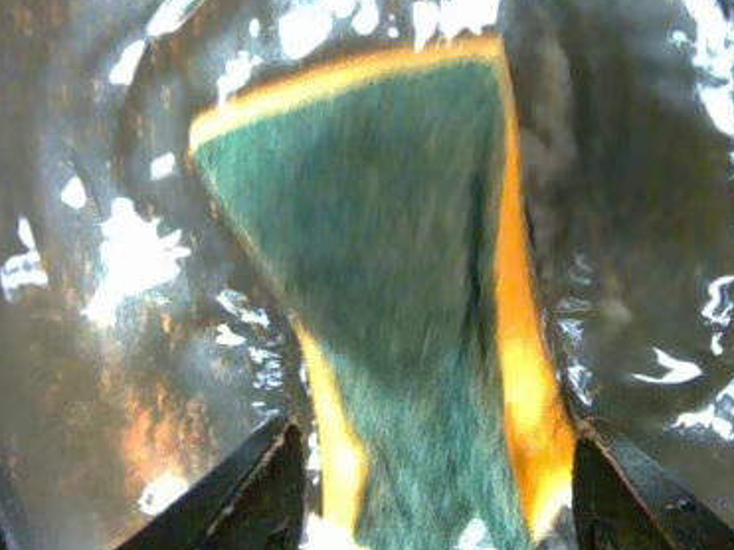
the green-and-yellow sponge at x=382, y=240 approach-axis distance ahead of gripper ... 0.021 m
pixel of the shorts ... Not visible
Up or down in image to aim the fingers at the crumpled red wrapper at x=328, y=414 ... No crumpled red wrapper in this image
